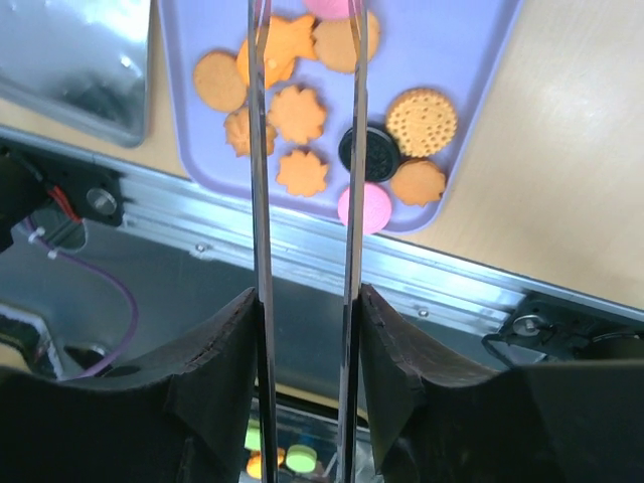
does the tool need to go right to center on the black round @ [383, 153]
Yes
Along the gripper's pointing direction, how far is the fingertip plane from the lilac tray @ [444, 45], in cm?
17.4 cm
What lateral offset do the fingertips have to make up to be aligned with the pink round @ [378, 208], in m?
0.051 m to the right
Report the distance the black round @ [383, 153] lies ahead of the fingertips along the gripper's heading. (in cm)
15.0 cm
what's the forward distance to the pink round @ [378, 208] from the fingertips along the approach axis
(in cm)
14.9 cm
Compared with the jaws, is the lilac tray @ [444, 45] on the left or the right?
Right
